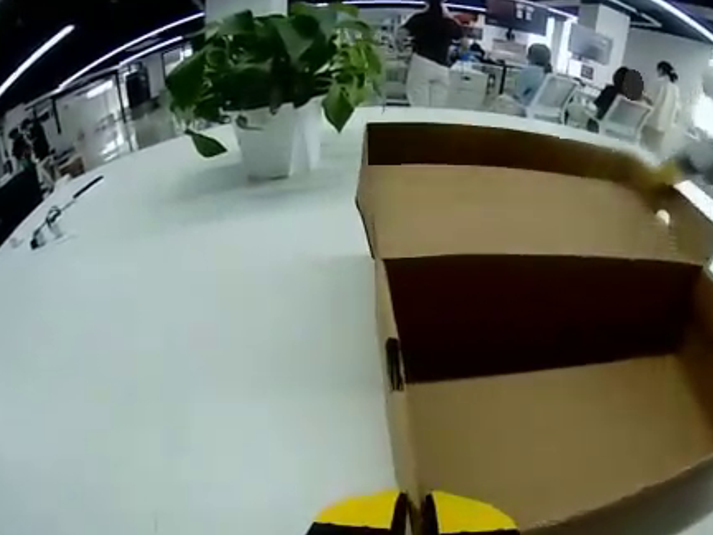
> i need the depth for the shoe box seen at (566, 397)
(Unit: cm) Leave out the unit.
20.0
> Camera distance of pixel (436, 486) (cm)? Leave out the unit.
17.2
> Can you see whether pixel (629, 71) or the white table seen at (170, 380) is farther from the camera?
pixel (629, 71)
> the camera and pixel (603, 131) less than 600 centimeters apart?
Yes.
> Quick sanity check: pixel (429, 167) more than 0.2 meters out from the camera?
Yes.
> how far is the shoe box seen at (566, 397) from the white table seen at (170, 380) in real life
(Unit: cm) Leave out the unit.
31.4
